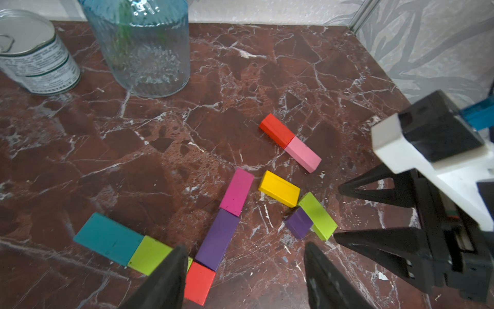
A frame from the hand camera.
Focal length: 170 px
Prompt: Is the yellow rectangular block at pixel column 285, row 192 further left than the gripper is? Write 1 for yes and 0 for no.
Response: 0

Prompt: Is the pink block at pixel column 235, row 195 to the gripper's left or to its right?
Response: left

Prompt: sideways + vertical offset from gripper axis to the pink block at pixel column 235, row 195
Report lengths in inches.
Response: 0.5 in left, then 2.7 in down

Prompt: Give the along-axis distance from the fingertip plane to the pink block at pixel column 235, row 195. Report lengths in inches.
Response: 5.0 in

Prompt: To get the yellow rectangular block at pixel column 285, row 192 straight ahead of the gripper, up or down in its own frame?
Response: down

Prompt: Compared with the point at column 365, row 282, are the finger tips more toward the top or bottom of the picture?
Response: top

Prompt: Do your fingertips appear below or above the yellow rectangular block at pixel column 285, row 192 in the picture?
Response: below

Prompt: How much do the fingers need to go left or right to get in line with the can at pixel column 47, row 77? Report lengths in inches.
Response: 10.2 in left

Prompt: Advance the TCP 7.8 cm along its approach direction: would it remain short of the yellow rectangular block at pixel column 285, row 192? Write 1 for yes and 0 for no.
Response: 1

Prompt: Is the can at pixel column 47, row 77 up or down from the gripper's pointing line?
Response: up

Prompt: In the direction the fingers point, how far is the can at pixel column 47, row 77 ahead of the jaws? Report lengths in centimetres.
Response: 18.2 cm

